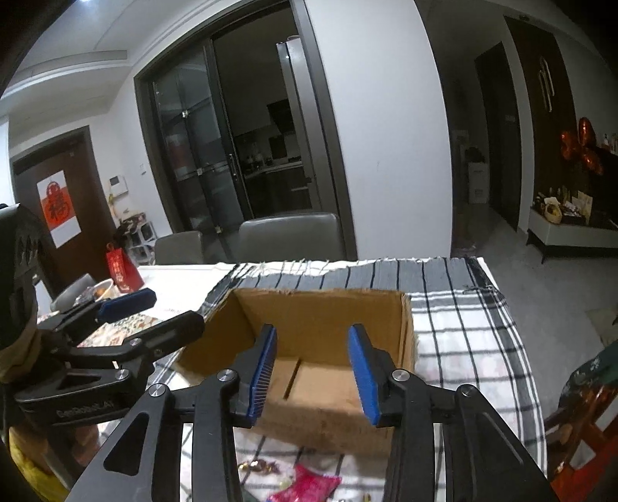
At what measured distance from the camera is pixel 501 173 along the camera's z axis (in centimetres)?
204.8

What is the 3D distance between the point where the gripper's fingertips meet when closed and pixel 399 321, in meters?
0.173

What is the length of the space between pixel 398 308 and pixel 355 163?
1.112m

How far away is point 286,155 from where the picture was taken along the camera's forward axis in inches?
139.83

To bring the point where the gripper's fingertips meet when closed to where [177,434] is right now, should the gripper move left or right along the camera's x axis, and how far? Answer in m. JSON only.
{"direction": "left", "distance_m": 0.046}

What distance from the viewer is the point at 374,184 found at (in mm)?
1214

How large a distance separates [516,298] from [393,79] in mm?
1531

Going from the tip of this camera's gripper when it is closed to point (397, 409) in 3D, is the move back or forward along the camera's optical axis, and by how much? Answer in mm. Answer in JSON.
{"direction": "back", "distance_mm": 66}

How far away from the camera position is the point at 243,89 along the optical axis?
282.7 centimetres

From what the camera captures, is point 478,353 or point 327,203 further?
point 327,203

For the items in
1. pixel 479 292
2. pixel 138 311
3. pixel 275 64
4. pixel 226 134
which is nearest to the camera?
pixel 138 311

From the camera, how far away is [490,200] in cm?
251.4

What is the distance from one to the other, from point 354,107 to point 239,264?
96.5 centimetres

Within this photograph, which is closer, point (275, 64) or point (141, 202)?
point (141, 202)

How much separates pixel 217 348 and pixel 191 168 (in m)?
1.797

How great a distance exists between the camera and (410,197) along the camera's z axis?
3.904ft

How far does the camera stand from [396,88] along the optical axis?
89.2 centimetres

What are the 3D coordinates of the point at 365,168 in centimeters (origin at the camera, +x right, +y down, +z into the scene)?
(28.2, -52.3, 117.9)

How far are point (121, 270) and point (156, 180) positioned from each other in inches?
51.22

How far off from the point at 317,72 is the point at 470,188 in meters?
2.684

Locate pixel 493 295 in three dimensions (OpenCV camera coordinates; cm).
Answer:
(37.1, 6.1, 38.2)

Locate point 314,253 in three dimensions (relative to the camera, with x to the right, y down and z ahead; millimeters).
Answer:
(6, -36, 692)

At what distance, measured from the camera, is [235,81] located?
275.7cm

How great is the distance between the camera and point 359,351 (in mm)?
94

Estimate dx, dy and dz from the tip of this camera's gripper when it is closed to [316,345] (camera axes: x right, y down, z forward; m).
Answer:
(0.005, 0.077, 0.200)

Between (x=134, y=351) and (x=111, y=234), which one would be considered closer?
(x=134, y=351)

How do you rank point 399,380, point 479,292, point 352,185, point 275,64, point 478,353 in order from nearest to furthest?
point 399,380 < point 478,353 < point 479,292 < point 352,185 < point 275,64
